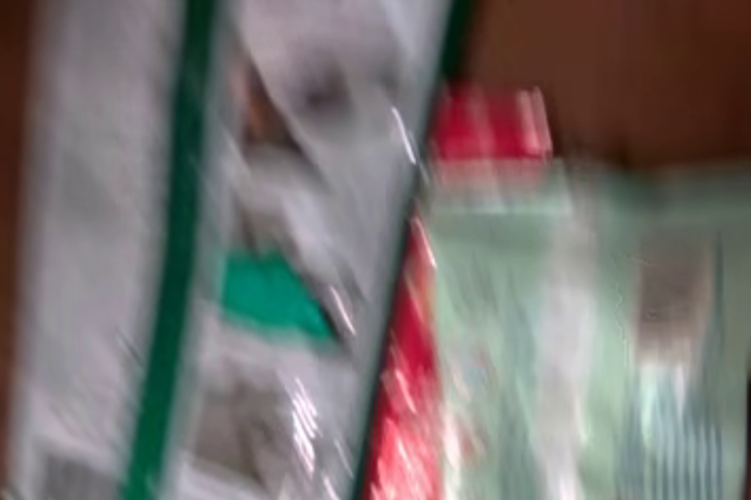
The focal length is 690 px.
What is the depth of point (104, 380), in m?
0.228
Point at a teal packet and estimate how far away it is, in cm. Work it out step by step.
Position in the image: (608, 266)
Opposite edges: (444, 399), (745, 436)
Size in pixels = √((745 - 444)² + (436 - 399)²) = 303 px
Actual size ≈ 8.1 cm
Depth = focal length × actual size / size in pixels = 690 × 8.1 / 303 = 18.4 cm
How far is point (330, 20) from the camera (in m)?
0.181
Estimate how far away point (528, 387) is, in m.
0.196
